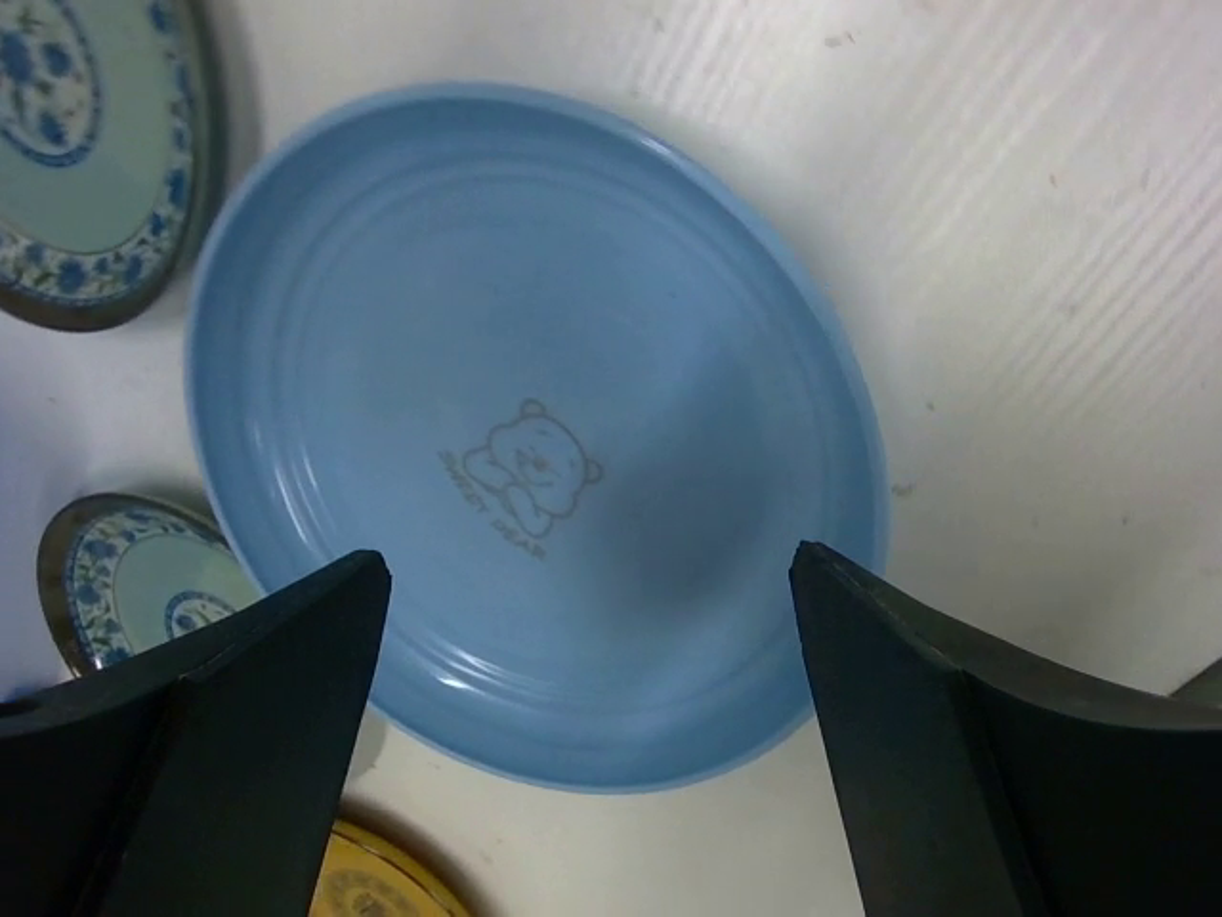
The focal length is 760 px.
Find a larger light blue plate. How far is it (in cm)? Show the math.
Pixel: (503, 352)
Opposite edges: (273, 152), (808, 714)
Span in the image = √((808 - 273)² + (714 - 152)²) = 776 px
Physical span ≈ 20.1 cm
Depth = focal length · physical span / span in the image = 760 · 20.1 / 776 = 19.7 cm
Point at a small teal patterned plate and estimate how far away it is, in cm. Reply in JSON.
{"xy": [138, 574], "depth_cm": 30.8}
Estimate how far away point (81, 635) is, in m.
0.330
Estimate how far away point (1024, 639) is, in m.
0.198
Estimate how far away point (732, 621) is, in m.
0.222
